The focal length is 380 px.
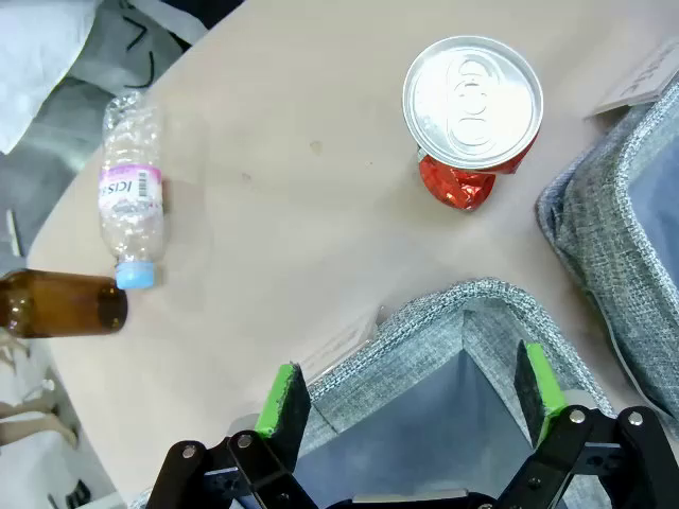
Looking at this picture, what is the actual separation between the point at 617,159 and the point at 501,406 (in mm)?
158

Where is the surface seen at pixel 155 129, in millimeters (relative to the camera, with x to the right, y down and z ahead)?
(-168, -119, 309)

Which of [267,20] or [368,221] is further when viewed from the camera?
[267,20]

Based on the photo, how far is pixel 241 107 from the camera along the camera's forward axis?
0.297m

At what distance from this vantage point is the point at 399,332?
0.528 ft

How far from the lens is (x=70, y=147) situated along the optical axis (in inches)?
27.89

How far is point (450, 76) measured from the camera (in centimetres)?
12.8

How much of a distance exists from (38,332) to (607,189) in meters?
0.373

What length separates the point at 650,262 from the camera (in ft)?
0.372

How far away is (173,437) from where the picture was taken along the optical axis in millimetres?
286

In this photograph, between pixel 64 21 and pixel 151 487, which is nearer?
pixel 151 487

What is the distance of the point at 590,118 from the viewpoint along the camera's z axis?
0.719 ft

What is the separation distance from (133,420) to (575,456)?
0.353 m

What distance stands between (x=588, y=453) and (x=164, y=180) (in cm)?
34.4

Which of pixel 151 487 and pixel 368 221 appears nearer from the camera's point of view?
pixel 368 221

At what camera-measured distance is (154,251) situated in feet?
0.963

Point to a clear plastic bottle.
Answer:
(132, 190)

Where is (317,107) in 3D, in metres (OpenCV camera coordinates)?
(-0.017, -0.116, 0.277)
